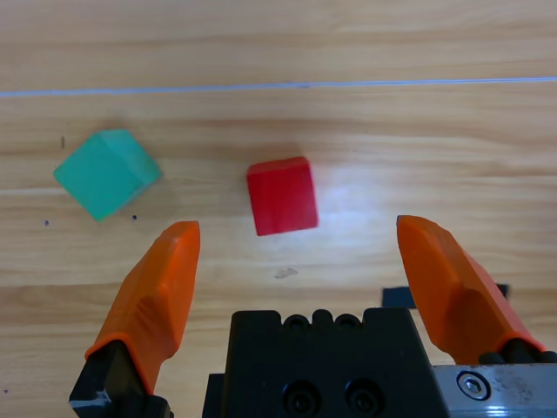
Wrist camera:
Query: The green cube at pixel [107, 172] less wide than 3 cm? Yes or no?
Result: no
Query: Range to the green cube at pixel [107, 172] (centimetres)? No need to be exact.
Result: Looks like 21 cm.
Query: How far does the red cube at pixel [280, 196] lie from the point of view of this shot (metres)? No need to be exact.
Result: Looks like 0.21 m.
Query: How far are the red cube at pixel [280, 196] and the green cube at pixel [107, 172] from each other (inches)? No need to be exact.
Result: ~4 in
